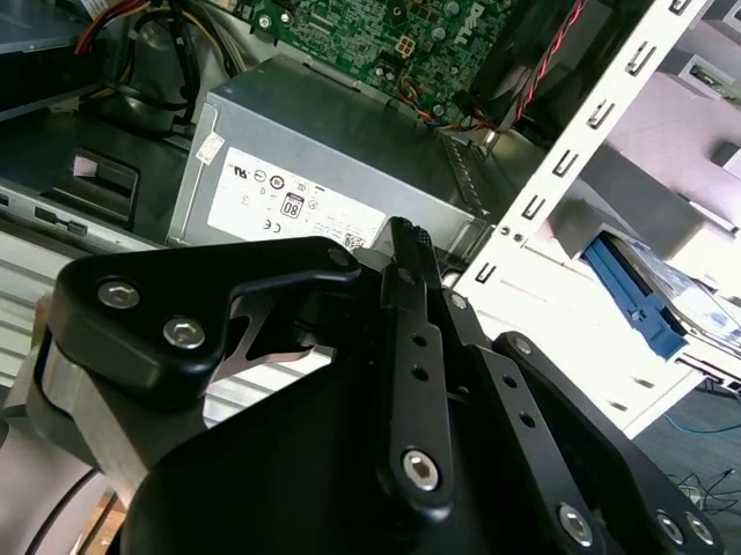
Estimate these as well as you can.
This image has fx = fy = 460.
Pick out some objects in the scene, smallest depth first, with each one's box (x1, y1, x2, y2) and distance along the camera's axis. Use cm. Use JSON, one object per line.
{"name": "gray metal power supply", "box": [168, 57, 496, 259], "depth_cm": 20.3}
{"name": "green motherboard", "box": [248, 0, 514, 123], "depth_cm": 30.2}

